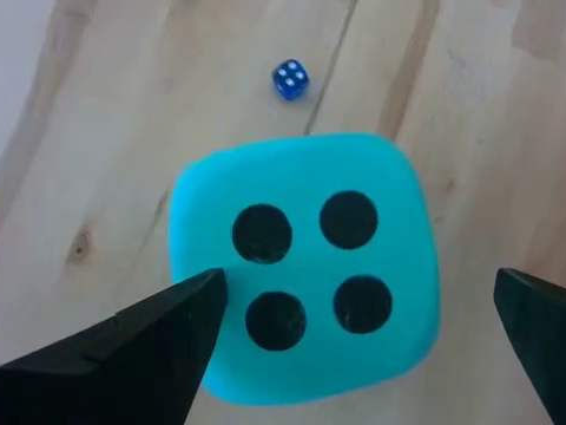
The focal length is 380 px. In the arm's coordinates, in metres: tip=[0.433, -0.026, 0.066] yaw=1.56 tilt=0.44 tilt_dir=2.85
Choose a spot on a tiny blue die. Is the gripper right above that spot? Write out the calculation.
Tiny blue die: at (289, 74)
Where the gripper would land: (357, 280)
Gap right in the picture: about -0.020 m
Gap up in the picture: about 0.092 m
Picture right, in the arm's axes = (cos(yaw), sin(yaw)) = (cos(1.56), sin(1.56)) = (0.011, 1.000)
Picture up, in the arm's axes = (-sin(yaw), cos(yaw)) = (-1.000, 0.011)
Move = gap right * picture right + gap up * picture up = -0.020 * (0.011, 1.000) + 0.092 * (-1.000, 0.011) = (-0.092, -0.019) m
Target = tip + move = (0.433, -0.026) + (-0.092, -0.019) = (0.341, -0.045) m
Length of the move = sqrt((-0.092)^2 + (-0.019)^2) = 0.094 m
Lined up (within 0.02 m)? 0.094 >= 0.02, so no
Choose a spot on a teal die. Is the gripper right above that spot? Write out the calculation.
Teal die: at (298, 214)
Where the gripper would land: (357, 280)
Gap right in the picture: about -0.018 m
Gap up in the picture: about 0.020 m
Picture right, in the arm's axes = (cos(yaw), sin(yaw)) = (cos(1.56), sin(1.56)) = (0.011, 1.000)
Picture up, in the arm's axes = (-sin(yaw), cos(yaw)) = (-1.000, 0.011)
Move = gap right * picture right + gap up * picture up = -0.018 * (0.011, 1.000) + 0.020 * (-1.000, 0.011) = (-0.020, -0.018) m
Target = tip + move = (0.433, -0.026) + (-0.020, -0.018) = (0.413, -0.044) m
Length of the move = sqrt((-0.020)^2 + (-0.018)^2) = 0.027 m
Lined up (within 0.02 m)? 0.027 >= 0.02, so no
